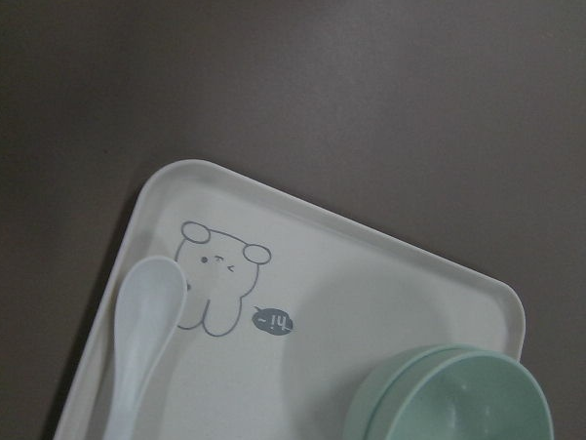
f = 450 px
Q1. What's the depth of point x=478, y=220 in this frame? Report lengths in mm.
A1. 365 millimetres.

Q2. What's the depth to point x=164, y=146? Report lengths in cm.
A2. 27.5 centimetres.

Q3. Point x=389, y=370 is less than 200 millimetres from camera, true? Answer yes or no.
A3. No.

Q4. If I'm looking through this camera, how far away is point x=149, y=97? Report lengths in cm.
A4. 27.4 centimetres.

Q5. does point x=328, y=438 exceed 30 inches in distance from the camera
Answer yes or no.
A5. No.

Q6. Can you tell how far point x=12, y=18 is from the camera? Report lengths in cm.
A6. 24.9 centimetres.

